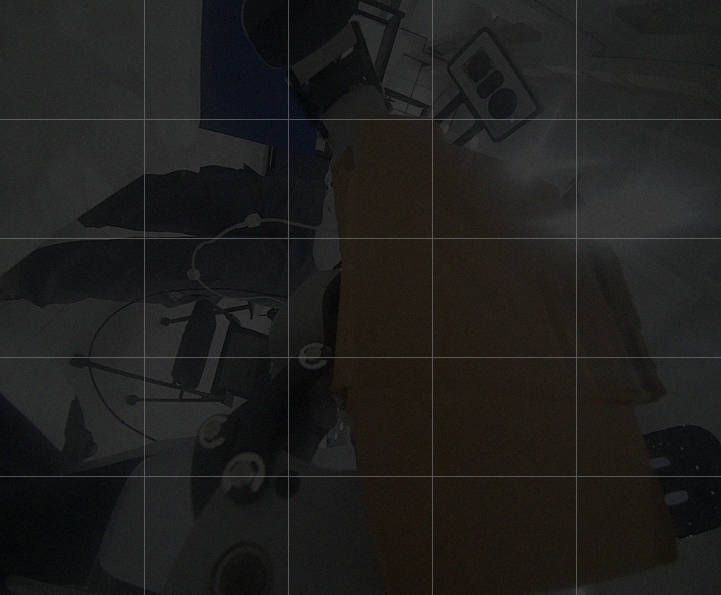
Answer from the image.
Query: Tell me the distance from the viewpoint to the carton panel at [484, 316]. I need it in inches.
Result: about 3.0 inches
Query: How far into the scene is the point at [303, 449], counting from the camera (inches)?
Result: about 2.9 inches
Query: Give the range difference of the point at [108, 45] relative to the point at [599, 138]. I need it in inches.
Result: about -168.0 inches
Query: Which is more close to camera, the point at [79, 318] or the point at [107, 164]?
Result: the point at [107, 164]
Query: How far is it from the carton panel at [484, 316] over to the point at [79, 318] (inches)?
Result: about 59.6 inches
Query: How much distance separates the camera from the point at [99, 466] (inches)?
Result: about 16.9 inches
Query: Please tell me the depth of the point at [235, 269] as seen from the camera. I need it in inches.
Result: about 29.5 inches
